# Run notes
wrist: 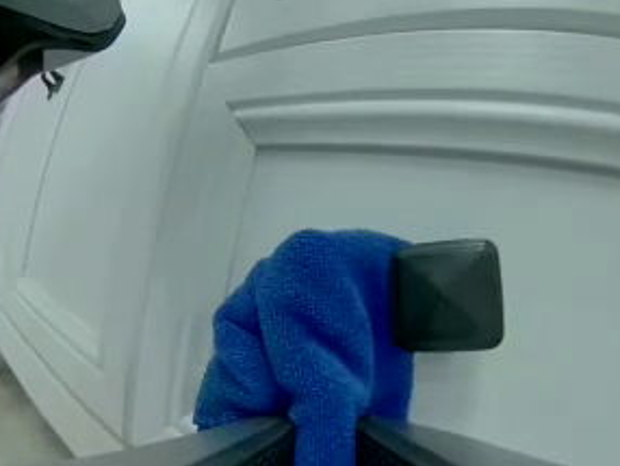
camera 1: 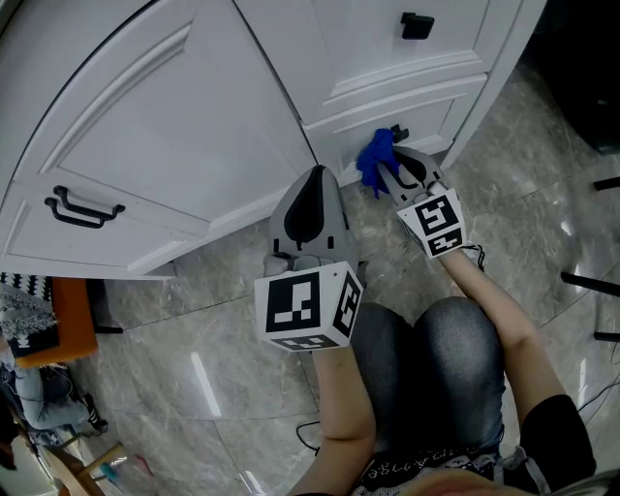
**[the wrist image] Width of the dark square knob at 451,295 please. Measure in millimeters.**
30 millimeters

